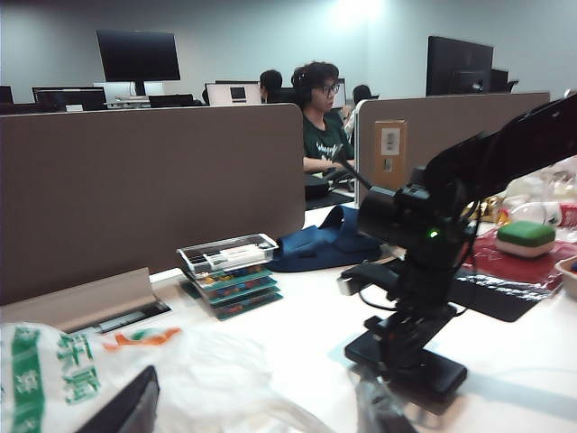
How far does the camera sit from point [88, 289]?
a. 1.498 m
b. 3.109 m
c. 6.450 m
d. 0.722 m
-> d
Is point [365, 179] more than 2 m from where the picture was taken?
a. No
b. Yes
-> a
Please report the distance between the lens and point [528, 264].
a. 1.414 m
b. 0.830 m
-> b
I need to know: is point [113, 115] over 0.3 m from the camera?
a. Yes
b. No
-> a
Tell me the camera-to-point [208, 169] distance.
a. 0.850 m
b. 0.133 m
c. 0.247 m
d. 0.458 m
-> a
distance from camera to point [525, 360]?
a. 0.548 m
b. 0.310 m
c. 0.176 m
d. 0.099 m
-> a
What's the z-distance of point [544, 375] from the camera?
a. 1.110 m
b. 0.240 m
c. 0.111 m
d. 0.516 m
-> d
